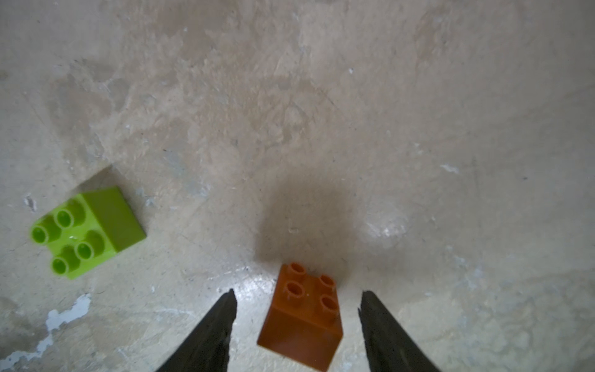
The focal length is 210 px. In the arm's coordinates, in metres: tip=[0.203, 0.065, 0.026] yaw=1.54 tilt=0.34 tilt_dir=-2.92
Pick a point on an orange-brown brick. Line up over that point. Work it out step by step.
Orange-brown brick: at (302, 328)
Where the gripper would land: (297, 304)
Gap right in the picture ≈ 0.003 m
Gap up in the picture ≈ -0.001 m
Picture right, in the arm's axes = (cos(yaw), sin(yaw)) = (cos(1.54), sin(1.54)) = (0.031, 1.000)
Picture up, in the arm's axes = (-sin(yaw), cos(yaw)) = (-1.000, 0.031)
Move = gap right * picture right + gap up * picture up = 0.003 * (0.031, 1.000) + (-0.001) * (-1.000, 0.031) = (0.001, 0.003) m
New position = tip + move = (0.203, 0.065) + (0.001, 0.003) = (0.204, 0.068) m
Length of the move = sqrt(0.001^2 + 0.003^2) = 0.003 m
Lined up before the move (within 0.02 m)? 0.003 < 0.02, so yes
